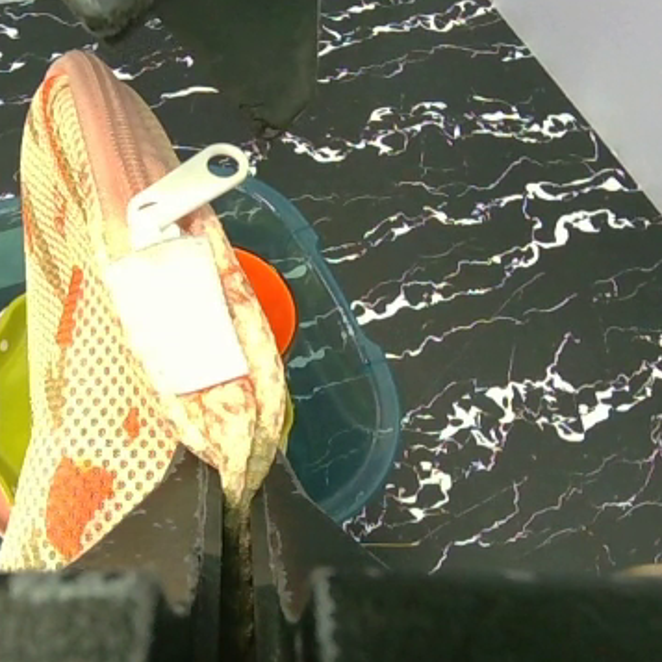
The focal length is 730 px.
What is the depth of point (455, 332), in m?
0.539
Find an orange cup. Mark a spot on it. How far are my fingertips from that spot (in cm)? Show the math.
Where the fingertips would meet: at (237, 449), depth ≈ 14.9 cm
Orange cup: at (273, 282), depth ≈ 41.4 cm
Ahead = object depth − fingertip depth = 41.4 − 14.9 = 26.5 cm
Right of the fingertips ≈ 1.7 cm
Down from the fingertips ≈ -6.0 cm
Distance = √(ahead² + right² + down²) = √(26.5² + 1.7² + (-6.0)²) = 27.2 cm
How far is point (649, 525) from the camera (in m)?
0.486
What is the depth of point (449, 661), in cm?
3.2
